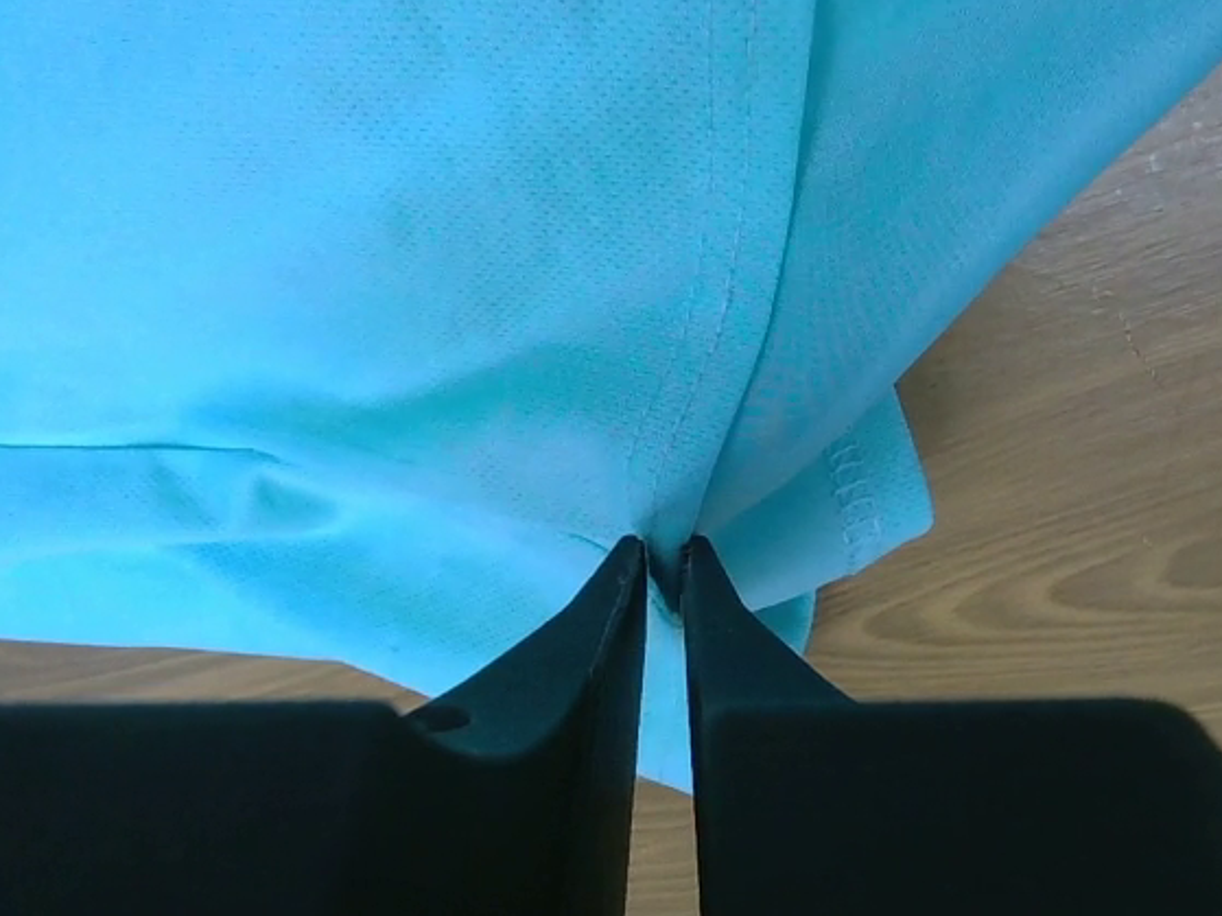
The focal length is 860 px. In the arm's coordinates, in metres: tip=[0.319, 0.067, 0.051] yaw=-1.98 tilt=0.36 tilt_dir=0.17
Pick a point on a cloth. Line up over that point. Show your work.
Cloth: pixel (429, 241)
Where the gripper would land: (678, 509)
Gap right in the picture ≈ -0.044 m
Gap up in the picture ≈ 0.046 m
Picture right, in the arm's axes = (cos(yaw), sin(yaw)) = (cos(-1.98), sin(-1.98)) = (-0.398, -0.917)
Picture up, in the arm's axes = (-sin(yaw), cos(yaw)) = (0.917, -0.398)
Move = gap right × picture right + gap up × picture up = -0.044 × (-0.398, -0.917) + 0.046 × (0.917, -0.398) = (0.060, 0.022) m
New position = tip + move = (0.319, 0.067) + (0.060, 0.022) = (0.379, 0.089) m
Length of the move = √(0.060² + 0.022²) = 0.064 m
Lined up already (within 0.02 m)? 0.064 ≥ 0.02, so no
